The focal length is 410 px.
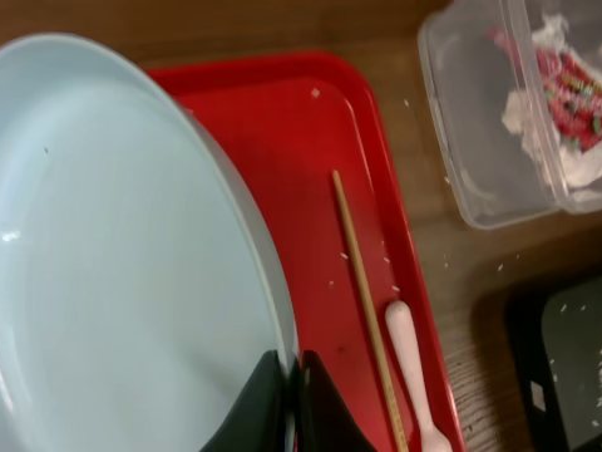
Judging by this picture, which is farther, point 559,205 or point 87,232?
point 559,205

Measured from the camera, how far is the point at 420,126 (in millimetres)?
340

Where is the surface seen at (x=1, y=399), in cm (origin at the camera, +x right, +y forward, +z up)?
(-13.0, 17.3, -7.6)

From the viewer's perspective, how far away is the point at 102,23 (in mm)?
265

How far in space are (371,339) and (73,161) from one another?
9.32 inches

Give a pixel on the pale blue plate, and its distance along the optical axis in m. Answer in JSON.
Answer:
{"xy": [92, 251], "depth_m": 0.147}

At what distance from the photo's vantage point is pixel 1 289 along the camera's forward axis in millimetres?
171

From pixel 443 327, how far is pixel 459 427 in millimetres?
76

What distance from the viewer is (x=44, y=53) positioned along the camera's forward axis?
0.395ft

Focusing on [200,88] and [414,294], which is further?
[414,294]

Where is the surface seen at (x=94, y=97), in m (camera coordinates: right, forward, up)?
(-0.066, 0.129, 0.041)

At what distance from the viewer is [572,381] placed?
37.1cm

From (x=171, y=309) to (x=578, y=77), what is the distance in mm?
369

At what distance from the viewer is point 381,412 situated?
30.8 cm

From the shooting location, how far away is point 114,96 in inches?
4.97

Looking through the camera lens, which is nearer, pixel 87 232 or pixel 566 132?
pixel 87 232

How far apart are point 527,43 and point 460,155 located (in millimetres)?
111

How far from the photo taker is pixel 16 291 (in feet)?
0.557
